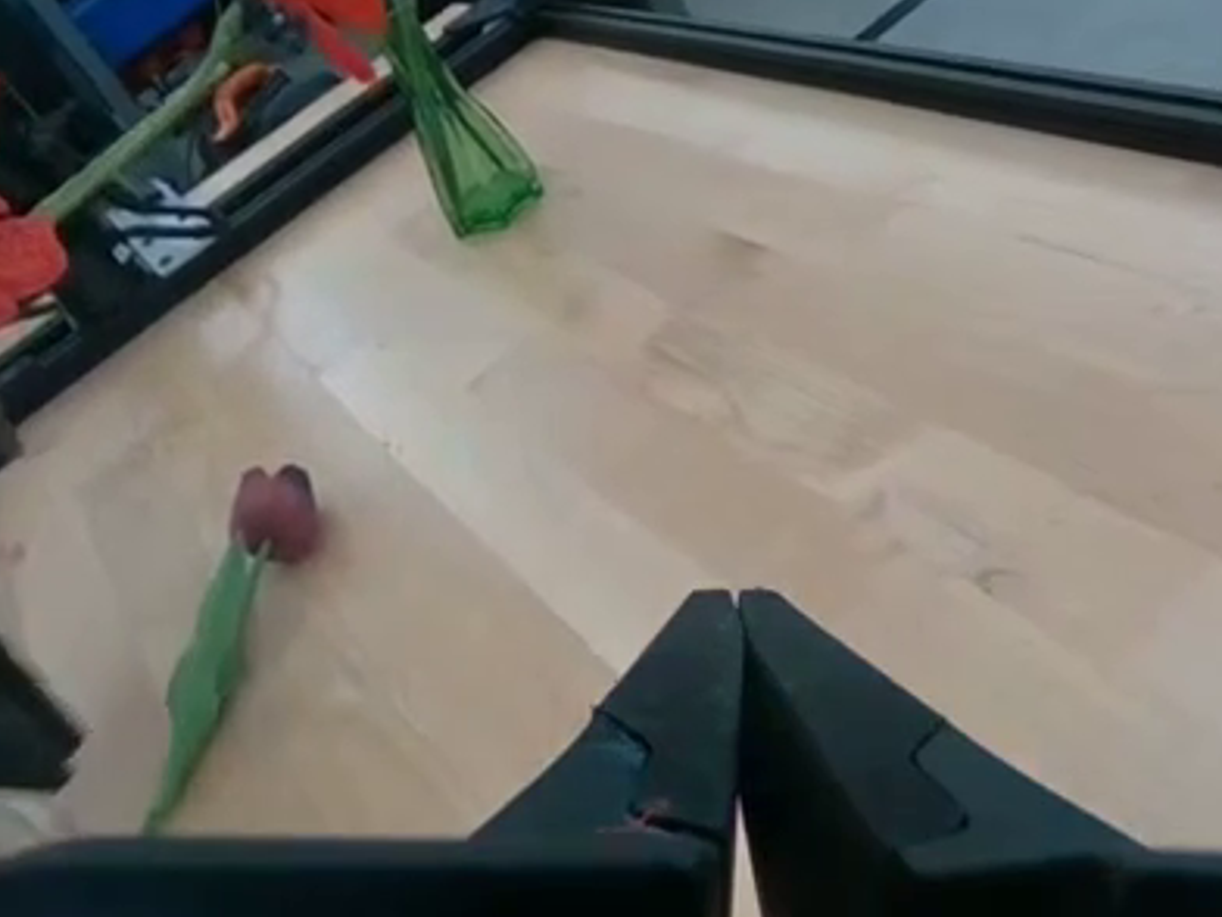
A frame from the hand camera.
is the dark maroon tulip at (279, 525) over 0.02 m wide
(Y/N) Y
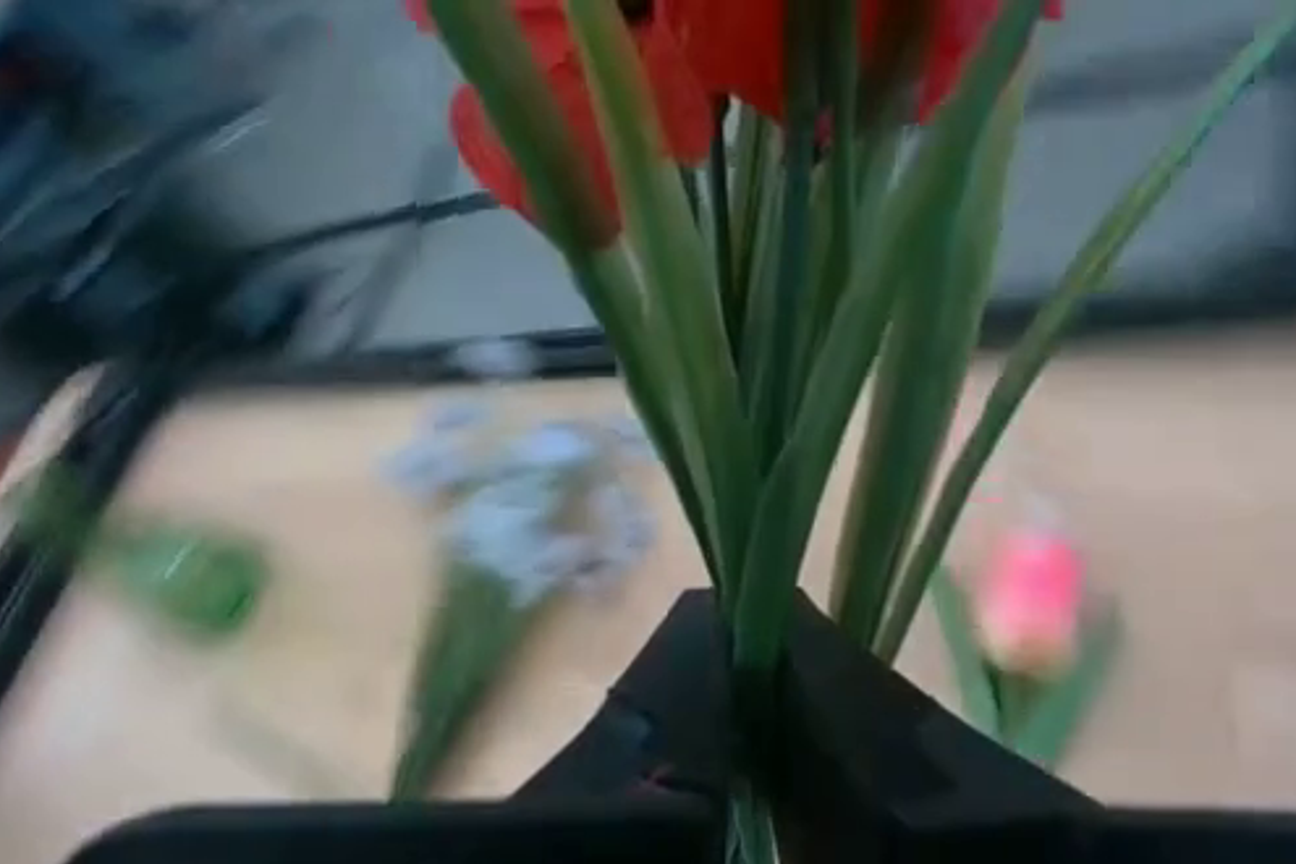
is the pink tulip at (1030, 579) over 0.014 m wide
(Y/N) Y
